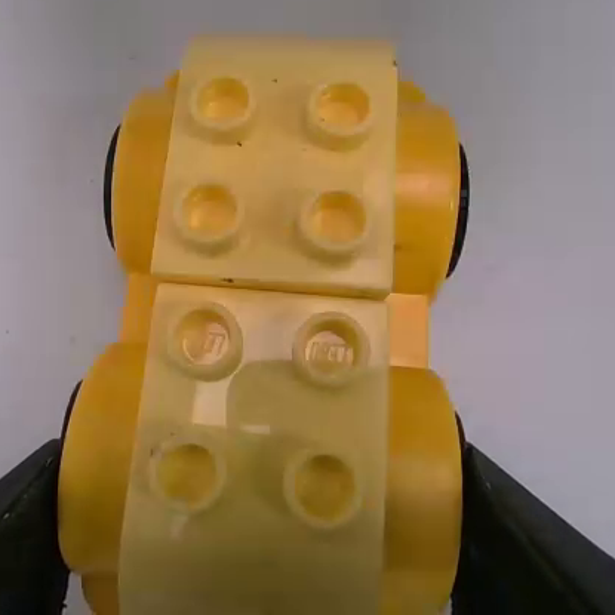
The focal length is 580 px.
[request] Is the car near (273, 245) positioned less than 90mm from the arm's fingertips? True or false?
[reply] true
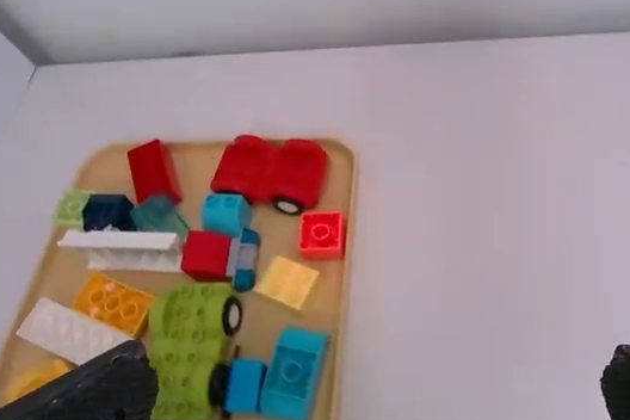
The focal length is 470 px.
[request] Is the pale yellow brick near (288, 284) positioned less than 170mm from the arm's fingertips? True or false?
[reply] false
